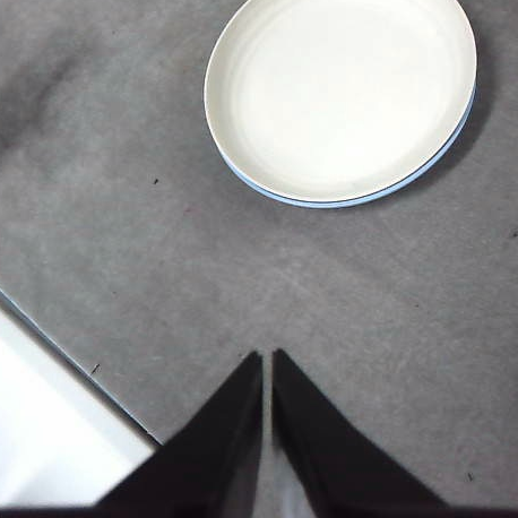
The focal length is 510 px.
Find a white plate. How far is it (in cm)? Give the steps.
Location: (339, 76)
Edges: (205, 91), (473, 91)
Span in pixels = 473 - 205 = 268 px
Physical span ~ 19.8 cm
Distance = focal length * physical span / span in pixels = 510 * 19.8 / 268 = 37.7 cm
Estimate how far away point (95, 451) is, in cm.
36.3
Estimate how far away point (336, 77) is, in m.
0.407
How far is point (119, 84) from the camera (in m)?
0.478
